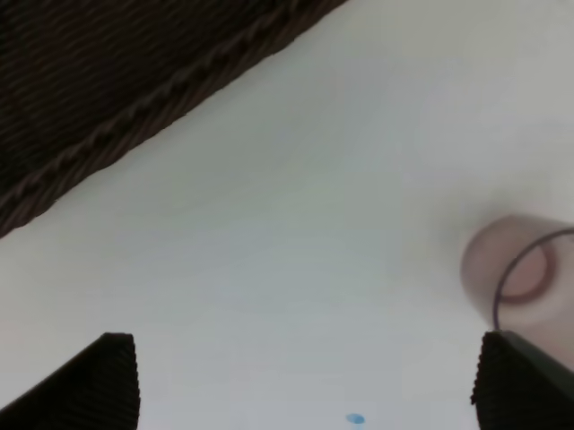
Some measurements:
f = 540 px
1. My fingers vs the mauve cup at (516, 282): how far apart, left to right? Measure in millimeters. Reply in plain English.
To be in line with the mauve cup at (516, 282), the fingertips should slide 125 mm right.
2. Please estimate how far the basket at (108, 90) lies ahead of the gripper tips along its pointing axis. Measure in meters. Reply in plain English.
Depth-wise, along the approach, the basket at (108, 90) lies in front of the fingers by 0.223 m.
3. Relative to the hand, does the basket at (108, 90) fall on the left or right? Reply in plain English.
To grasp the basket at (108, 90), the jaws have to slide left.
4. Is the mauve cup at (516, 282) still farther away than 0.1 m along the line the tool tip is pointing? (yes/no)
Yes.
